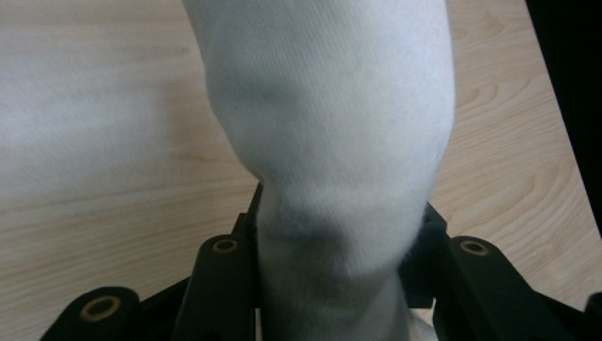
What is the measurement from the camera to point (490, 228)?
0.26m

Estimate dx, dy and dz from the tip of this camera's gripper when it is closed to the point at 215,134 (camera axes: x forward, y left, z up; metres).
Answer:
(0.059, 0.058, 0.027)

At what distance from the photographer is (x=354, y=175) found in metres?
0.06

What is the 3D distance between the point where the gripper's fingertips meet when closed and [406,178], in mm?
50

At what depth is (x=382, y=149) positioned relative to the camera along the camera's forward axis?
60mm

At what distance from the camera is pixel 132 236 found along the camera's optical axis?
147mm

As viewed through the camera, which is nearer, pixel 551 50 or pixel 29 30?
pixel 29 30

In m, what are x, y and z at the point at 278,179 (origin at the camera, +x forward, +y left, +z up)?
(0.064, 0.004, -0.002)

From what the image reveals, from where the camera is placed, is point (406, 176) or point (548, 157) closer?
point (406, 176)

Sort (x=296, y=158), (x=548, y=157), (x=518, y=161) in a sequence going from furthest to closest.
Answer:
(x=548, y=157) > (x=518, y=161) > (x=296, y=158)

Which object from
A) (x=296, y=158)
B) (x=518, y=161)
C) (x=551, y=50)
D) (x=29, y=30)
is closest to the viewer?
(x=296, y=158)

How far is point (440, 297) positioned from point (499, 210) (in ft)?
0.81

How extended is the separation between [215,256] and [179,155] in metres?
0.10

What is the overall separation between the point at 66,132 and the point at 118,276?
0.07m

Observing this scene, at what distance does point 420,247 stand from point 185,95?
143 mm

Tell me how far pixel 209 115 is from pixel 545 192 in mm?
334

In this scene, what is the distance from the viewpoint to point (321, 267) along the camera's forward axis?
65 millimetres

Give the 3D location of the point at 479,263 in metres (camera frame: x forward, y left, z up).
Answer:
(0.065, -0.039, -0.020)

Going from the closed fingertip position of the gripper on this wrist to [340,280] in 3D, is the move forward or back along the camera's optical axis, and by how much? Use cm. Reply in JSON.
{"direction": "back", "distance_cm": 4.7}

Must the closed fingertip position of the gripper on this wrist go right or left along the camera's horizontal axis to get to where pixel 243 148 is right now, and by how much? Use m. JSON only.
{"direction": "left", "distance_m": 0.023}

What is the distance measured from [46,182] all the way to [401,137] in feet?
0.50

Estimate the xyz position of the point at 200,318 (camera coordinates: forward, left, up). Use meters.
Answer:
(0.052, 0.017, -0.026)

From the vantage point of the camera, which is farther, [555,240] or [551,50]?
[551,50]

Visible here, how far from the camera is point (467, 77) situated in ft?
0.92

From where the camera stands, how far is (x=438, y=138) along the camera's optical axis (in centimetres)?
6.6

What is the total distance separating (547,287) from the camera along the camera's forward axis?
0.29 meters

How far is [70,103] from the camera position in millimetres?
143
